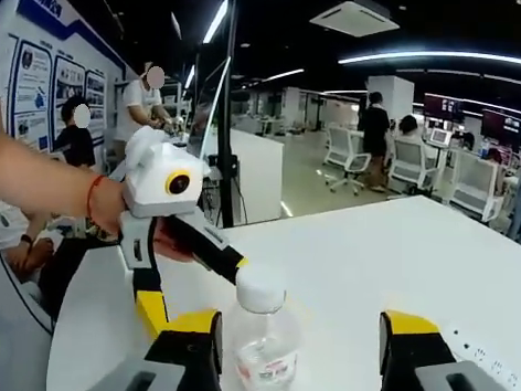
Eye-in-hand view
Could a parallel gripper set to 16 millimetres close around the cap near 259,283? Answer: no
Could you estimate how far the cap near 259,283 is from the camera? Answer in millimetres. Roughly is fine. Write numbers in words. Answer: one hundred thirty-five millimetres
